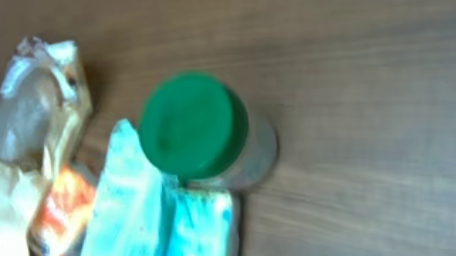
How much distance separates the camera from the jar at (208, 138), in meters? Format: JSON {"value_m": 0.272}
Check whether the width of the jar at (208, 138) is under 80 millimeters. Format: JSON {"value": true}
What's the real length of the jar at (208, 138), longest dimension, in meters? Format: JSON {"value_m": 0.093}
